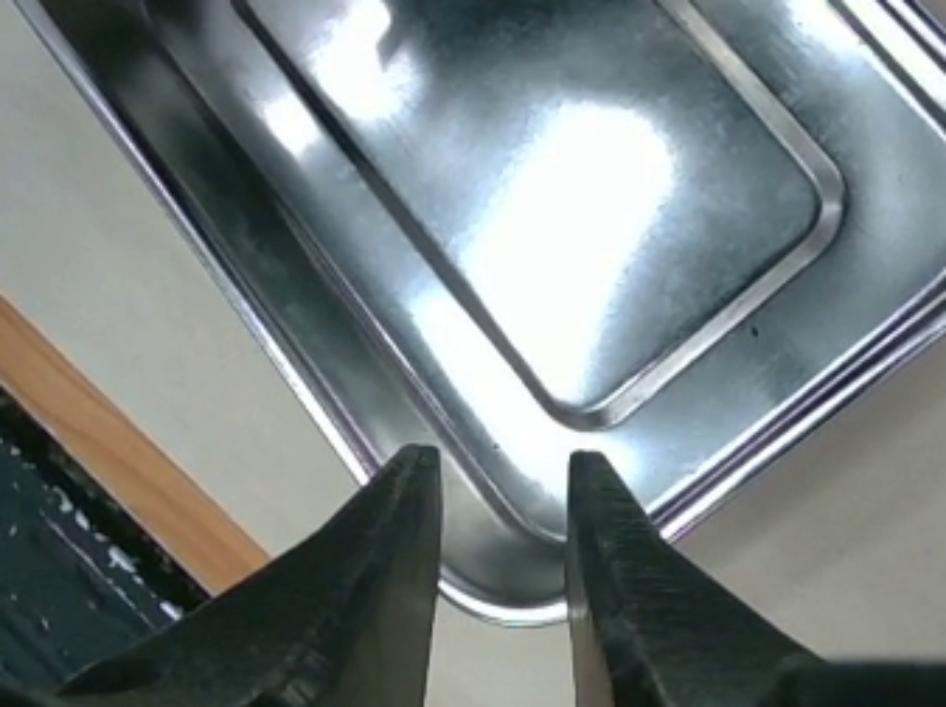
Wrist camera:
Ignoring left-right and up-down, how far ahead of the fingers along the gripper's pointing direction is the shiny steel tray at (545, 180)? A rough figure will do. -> Approximately 13 cm.
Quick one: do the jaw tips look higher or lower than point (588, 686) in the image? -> Higher.
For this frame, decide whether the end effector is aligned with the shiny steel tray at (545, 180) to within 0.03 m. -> No
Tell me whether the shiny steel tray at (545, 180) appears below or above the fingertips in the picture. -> Above.
